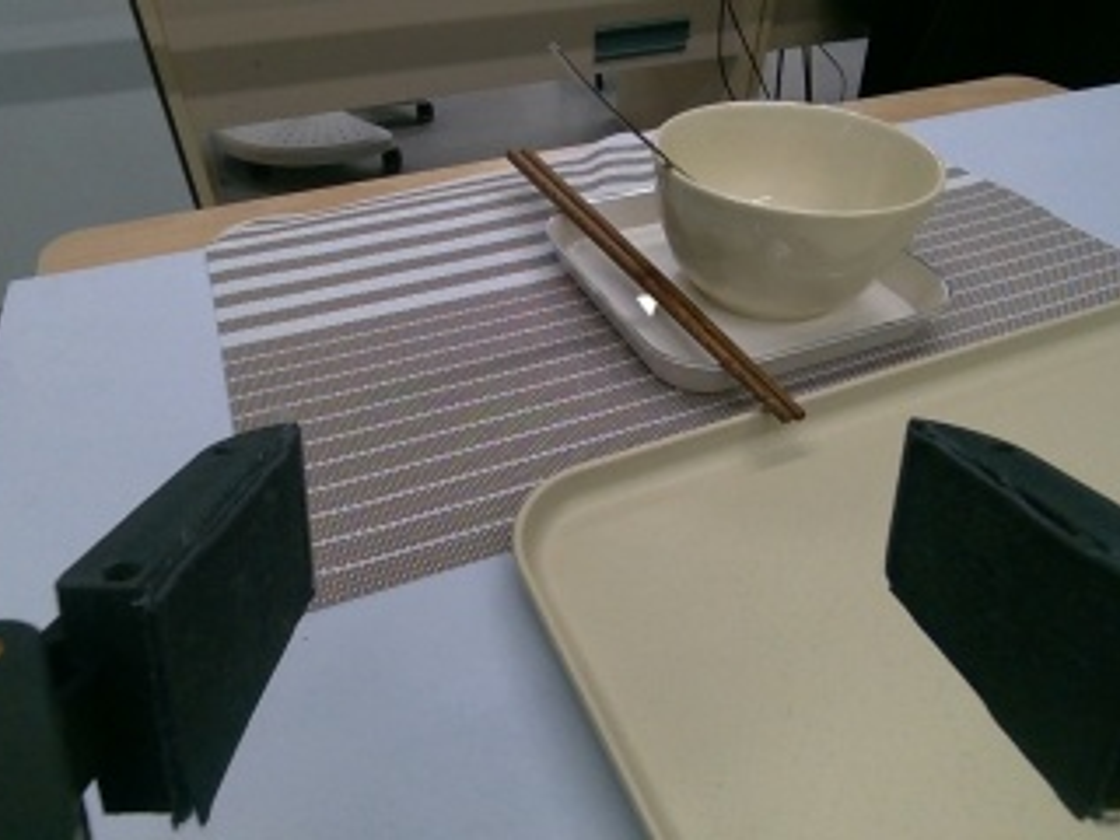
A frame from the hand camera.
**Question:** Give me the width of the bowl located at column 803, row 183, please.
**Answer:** Somewhere near 10.1 centimeters.

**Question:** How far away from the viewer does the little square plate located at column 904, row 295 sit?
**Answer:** The depth is 35.0 centimeters.

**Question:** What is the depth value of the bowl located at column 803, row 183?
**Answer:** Maybe 37.3 centimeters.

